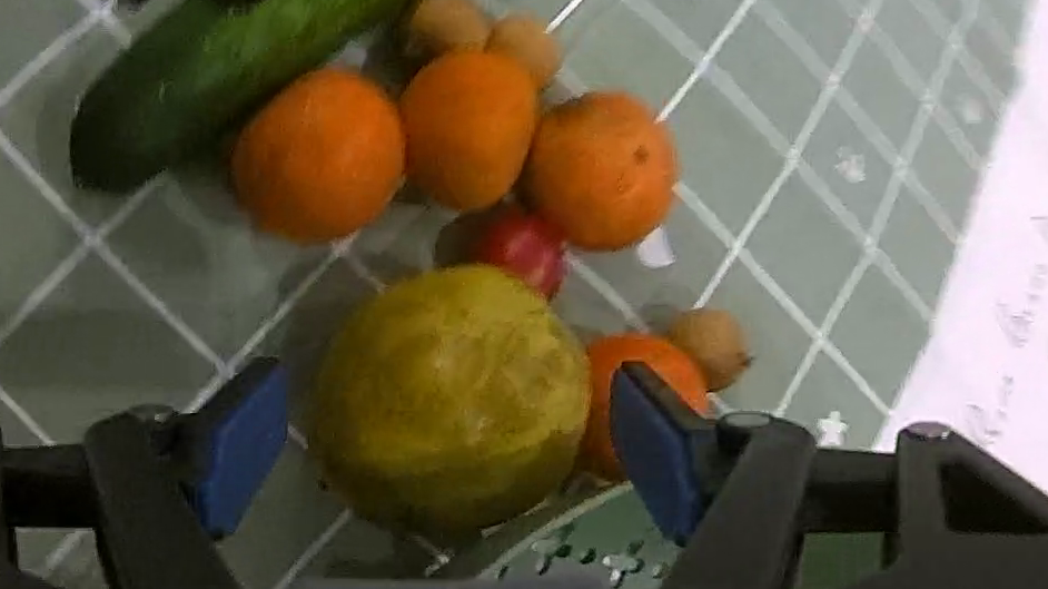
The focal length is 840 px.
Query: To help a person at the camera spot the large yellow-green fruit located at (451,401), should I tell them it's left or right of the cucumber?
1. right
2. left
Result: 1
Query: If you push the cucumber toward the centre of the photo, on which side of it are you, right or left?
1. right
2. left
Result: 2
